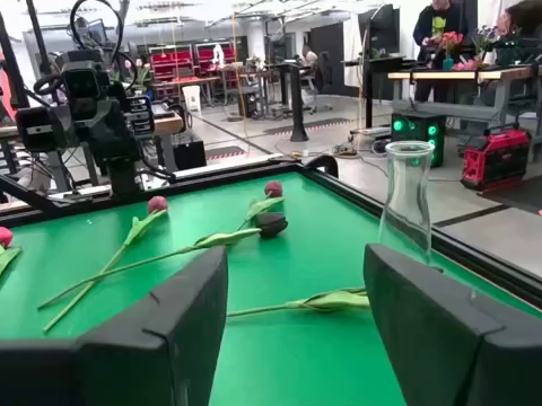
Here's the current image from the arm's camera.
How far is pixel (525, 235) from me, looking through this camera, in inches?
93.4 inches.
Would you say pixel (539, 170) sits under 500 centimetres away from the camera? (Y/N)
Y.
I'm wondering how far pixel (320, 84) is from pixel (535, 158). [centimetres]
300.5 centimetres.
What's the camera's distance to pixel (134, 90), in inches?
22.5 inches.
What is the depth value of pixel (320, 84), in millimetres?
5613 millimetres.
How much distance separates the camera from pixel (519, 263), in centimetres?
207.2 centimetres.
